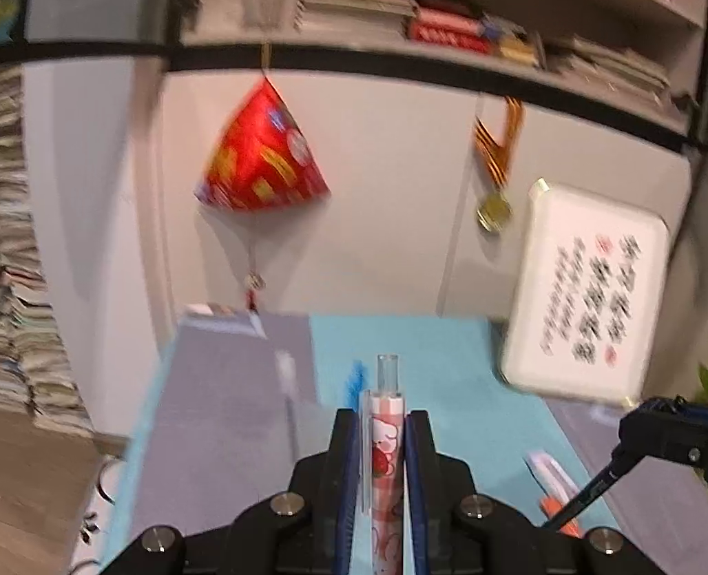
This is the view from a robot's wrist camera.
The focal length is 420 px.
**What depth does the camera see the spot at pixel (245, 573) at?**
57mm

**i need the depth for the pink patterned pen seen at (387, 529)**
108mm

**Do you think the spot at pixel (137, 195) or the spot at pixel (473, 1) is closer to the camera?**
The spot at pixel (137, 195)

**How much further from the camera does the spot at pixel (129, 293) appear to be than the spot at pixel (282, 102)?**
101mm

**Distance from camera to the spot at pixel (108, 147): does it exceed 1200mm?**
Nope

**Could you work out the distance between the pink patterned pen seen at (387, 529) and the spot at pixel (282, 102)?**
590mm

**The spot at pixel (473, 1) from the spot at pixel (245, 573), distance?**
940mm

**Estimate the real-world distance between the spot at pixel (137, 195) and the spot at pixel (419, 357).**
500mm

